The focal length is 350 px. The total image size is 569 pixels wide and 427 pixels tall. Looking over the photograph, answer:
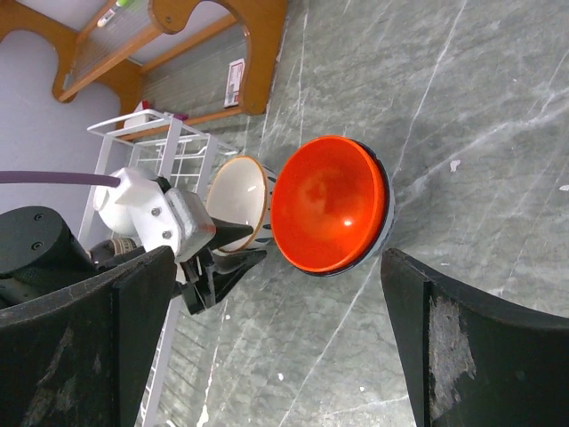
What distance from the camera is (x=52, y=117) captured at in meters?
0.74

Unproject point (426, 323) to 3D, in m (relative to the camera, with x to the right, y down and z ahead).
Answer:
(0.041, 0.034, 0.105)

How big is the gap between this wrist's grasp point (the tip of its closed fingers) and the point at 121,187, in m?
0.14

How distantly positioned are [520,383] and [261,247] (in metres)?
0.37

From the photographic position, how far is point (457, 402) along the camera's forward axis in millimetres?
86

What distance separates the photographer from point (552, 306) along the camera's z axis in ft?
0.73

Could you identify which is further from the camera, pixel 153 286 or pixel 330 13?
pixel 330 13

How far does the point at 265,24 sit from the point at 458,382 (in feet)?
1.61

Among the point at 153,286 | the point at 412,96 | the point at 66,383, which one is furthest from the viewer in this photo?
the point at 412,96

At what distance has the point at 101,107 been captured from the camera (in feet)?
2.65

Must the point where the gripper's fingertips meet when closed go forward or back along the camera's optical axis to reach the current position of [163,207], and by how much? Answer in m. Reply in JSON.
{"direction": "forward", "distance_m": 0.089}

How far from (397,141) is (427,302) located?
24.9cm

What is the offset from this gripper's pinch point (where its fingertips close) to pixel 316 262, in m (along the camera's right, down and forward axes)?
(0.023, 0.026, 0.137)

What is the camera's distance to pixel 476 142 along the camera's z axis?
0.28 meters

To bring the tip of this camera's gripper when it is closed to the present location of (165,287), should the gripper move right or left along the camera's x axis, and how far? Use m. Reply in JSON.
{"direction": "left", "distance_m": 0.045}

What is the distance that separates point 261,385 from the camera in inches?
14.95

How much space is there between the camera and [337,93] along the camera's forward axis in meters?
0.39

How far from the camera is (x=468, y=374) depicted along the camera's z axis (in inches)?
3.17

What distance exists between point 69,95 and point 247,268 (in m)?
0.58

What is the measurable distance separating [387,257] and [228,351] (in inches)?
13.51

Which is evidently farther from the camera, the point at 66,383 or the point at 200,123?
the point at 200,123

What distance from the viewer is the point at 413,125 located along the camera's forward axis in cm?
31.9

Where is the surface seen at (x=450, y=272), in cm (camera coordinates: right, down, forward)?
(12.4, 4.8, 27.0)

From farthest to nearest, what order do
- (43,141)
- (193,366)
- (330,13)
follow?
(43,141), (193,366), (330,13)

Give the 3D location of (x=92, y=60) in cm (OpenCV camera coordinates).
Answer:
(-35.3, -26.7, 61.3)

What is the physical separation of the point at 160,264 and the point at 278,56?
0.43 meters

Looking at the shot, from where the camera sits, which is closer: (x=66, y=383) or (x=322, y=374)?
(x=66, y=383)
